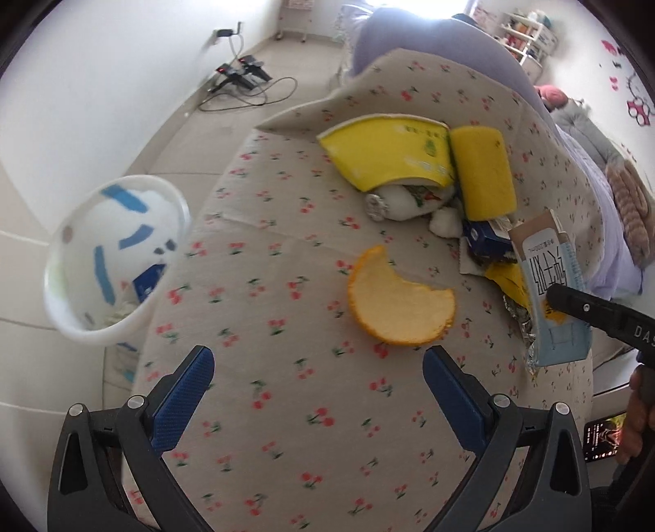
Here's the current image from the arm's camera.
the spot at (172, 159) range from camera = 0.625m
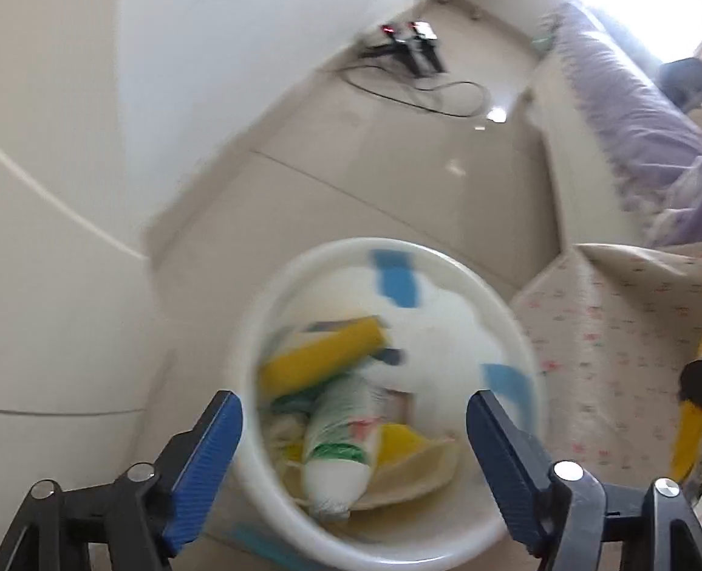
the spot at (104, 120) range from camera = 0.133m
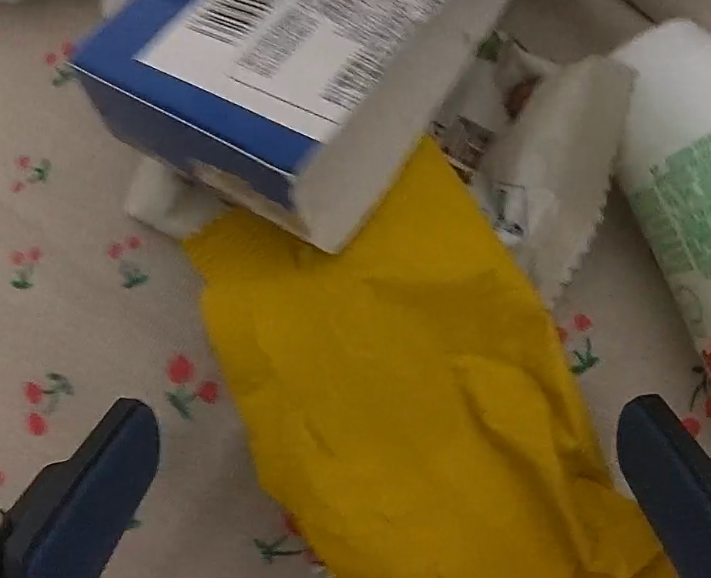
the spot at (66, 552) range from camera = 0.066m
